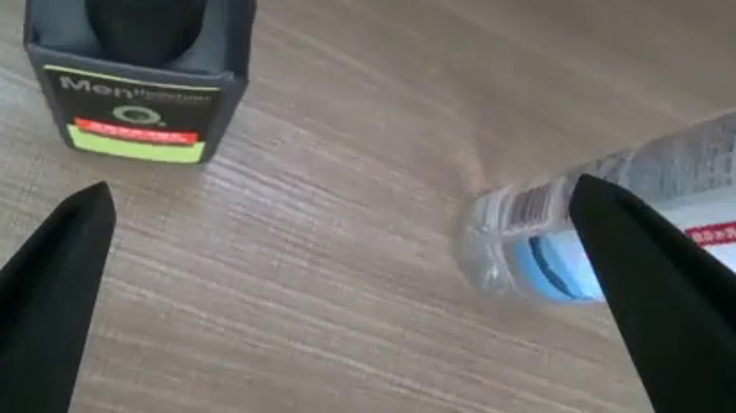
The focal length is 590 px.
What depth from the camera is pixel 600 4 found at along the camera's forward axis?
362 mm

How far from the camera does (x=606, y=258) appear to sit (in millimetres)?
112

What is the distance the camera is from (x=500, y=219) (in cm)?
26.7

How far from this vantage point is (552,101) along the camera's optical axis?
337mm

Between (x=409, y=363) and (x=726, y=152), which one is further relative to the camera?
(x=409, y=363)

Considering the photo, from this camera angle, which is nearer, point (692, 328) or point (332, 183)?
point (692, 328)

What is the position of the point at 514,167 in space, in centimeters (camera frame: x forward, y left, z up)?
(32.1, -7.7, 2.0)

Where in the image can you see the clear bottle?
(726, 204)

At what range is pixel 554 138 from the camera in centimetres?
33.4

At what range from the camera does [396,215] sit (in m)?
0.29

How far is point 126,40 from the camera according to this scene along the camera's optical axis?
0.14 metres

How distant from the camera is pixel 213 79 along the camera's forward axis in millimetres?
169

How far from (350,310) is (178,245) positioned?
0.09 metres

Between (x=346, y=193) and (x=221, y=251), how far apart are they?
66mm

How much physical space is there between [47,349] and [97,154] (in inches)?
7.15

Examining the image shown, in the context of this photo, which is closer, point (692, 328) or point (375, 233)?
point (692, 328)

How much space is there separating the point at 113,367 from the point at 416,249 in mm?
150

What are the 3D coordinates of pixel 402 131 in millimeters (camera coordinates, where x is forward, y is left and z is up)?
(300, -17, 38)
